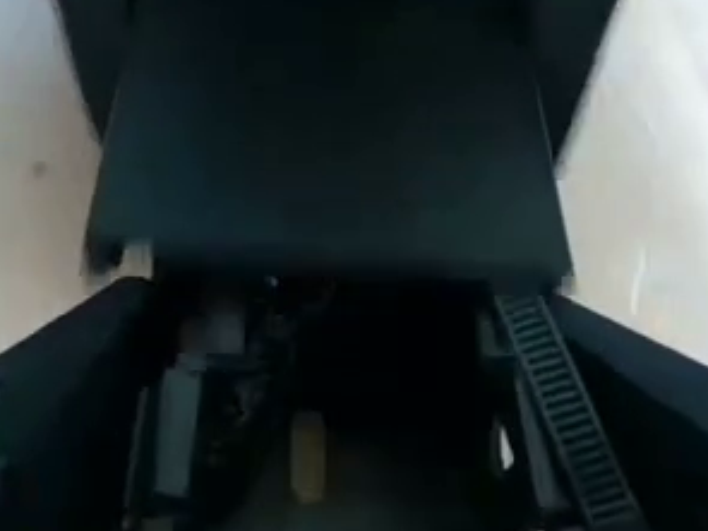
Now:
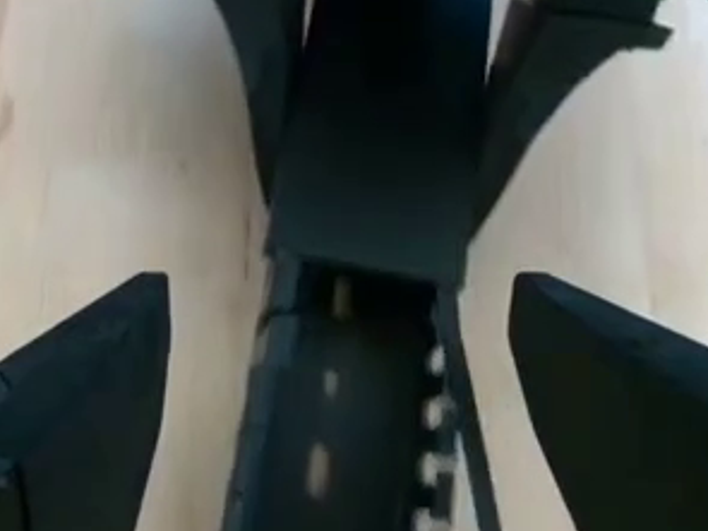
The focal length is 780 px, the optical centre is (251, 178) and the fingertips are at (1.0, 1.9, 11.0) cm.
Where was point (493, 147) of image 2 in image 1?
[554, 1]
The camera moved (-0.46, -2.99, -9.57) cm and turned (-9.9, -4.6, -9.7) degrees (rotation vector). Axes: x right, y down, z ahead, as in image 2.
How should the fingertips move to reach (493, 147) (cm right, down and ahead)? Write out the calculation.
In image 1: (554, 1)
Lens distortion: small
Corrected for the turn = (554, 1) rotated by (9.9, 4.6, 9.7) degrees = (687, -92)
Shift in y = -92 - 147 = -239 px
Pixels from centre = -92 - 178 = -270 px
Depth = (focal length × move down - pixels from centre × move ahead) / shift = (780 × (-2.99) - (-270) × (-9.57)) / (-239) = (-2332.2 - 2583.9) / (-239) = -4916.1 / (-239) = 20.6 cm
Right of the camera = (x - centre x) × depth / focal length = (493 - 251) × 20.6 / 780 = 6.4 cm
Down from the camera = (y - centre y) × depth / focal length = (147 - 178) × 20.6 / 780 = -0.8 cm
Offset = (right, down, depth) - fingertips = (6.4, -0.8, 20.6) - (1.0, 1.9, 11.0) = (5.4, -2.7, 9.6) cm
Is that point where the fingertips would close? no
